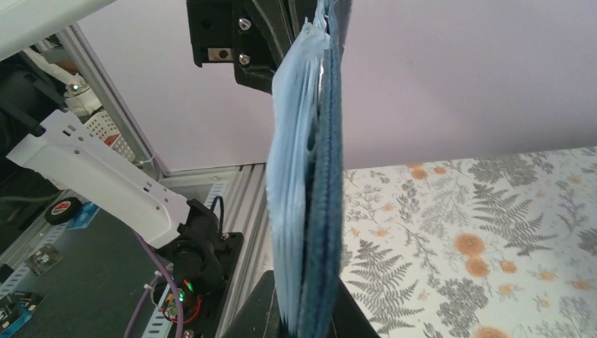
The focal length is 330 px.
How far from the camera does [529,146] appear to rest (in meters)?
0.639

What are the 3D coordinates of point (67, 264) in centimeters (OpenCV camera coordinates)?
(-46.3, 19.1, 64.4)

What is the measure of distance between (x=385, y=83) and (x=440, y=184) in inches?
8.29

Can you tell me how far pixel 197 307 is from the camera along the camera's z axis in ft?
1.606

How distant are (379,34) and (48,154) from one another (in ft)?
1.621

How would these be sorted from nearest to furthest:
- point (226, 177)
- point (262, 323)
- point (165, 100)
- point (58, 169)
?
point (262, 323), point (58, 169), point (165, 100), point (226, 177)

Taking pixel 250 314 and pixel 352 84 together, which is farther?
pixel 352 84

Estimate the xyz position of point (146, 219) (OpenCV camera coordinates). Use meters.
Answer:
(-0.190, 0.064, 0.407)

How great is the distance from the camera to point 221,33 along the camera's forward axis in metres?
0.203

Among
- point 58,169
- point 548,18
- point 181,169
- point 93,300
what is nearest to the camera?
point 58,169

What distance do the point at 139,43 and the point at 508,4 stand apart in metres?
0.632

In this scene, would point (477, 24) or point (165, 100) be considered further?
point (165, 100)

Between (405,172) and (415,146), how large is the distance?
0.068 m

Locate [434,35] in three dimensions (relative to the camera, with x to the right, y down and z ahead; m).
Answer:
(0.223, -0.220, 0.536)

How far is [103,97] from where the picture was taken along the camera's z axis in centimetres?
67.9

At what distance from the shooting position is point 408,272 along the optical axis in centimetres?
47.6

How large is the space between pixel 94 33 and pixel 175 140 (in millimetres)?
260

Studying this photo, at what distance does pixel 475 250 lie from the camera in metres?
0.478

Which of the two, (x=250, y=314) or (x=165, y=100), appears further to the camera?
(x=165, y=100)

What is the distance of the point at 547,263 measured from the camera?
438 millimetres

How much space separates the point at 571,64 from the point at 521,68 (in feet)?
0.246

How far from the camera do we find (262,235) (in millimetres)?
599

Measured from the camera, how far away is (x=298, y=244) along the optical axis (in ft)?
0.201
